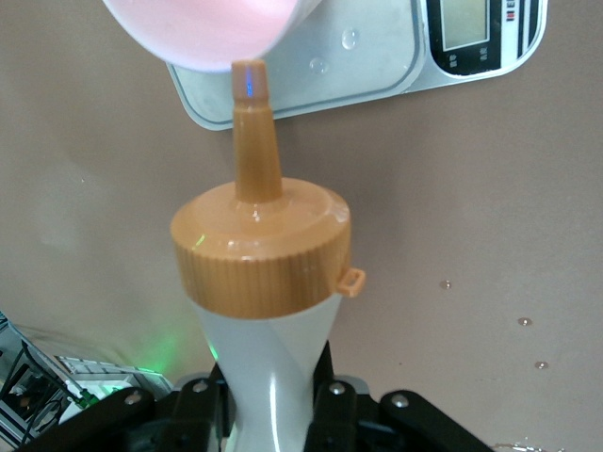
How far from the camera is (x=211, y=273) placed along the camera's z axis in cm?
9.0

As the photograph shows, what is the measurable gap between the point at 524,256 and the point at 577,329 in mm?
83

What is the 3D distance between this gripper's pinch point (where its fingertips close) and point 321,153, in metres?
0.151

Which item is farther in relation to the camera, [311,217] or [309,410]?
[309,410]

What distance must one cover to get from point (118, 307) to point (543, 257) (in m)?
0.460

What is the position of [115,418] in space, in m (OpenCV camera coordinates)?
(-0.052, 0.053, 0.100)

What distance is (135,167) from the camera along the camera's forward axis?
1.047ft

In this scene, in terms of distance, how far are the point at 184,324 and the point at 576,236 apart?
39.6 cm

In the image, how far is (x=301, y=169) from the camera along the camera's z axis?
27.4 cm

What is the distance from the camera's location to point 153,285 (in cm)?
41.1

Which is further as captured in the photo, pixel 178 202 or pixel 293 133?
pixel 178 202

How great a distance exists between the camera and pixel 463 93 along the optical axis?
0.703 feet

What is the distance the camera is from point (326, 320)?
0.109 meters

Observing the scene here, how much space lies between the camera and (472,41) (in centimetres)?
18.2

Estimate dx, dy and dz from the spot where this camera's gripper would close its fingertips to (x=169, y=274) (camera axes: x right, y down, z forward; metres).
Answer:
(-0.134, -0.009, 0.227)

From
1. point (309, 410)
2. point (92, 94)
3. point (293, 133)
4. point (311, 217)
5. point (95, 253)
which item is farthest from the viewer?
point (95, 253)

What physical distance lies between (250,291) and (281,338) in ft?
0.065

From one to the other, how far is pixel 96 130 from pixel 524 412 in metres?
0.476

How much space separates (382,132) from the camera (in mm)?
241

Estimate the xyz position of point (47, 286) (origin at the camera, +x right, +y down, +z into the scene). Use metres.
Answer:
(-0.341, 0.079, 0.481)

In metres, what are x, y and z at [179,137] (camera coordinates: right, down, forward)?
(-0.099, -0.071, 0.289)

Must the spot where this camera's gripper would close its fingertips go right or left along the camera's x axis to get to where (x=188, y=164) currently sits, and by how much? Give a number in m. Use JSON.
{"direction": "left", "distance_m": 0.084}

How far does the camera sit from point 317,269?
0.094m

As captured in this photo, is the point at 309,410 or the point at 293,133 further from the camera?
the point at 293,133

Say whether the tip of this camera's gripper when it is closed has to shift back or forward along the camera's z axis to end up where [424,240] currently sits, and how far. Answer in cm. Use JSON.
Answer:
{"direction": "forward", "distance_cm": 11.4}

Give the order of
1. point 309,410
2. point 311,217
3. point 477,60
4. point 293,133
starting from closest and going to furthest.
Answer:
point 311,217
point 309,410
point 477,60
point 293,133

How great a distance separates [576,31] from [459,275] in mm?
172
